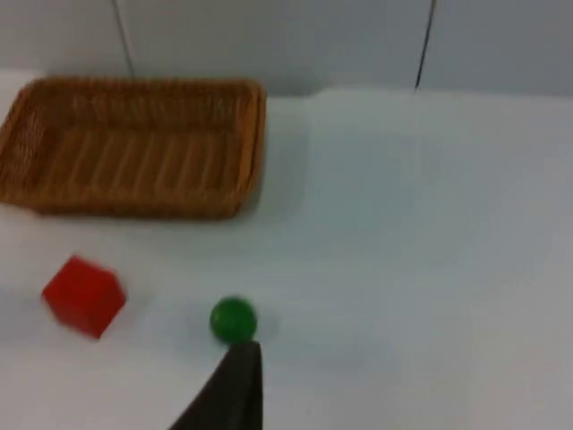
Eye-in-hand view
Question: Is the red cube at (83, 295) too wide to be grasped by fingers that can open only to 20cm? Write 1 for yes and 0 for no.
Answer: 0

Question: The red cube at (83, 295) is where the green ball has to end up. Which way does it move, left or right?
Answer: Left.

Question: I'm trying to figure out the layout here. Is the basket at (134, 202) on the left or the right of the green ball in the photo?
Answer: Left.

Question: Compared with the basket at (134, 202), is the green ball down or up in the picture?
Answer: Down.

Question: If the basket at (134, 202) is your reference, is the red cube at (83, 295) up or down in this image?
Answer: Down.

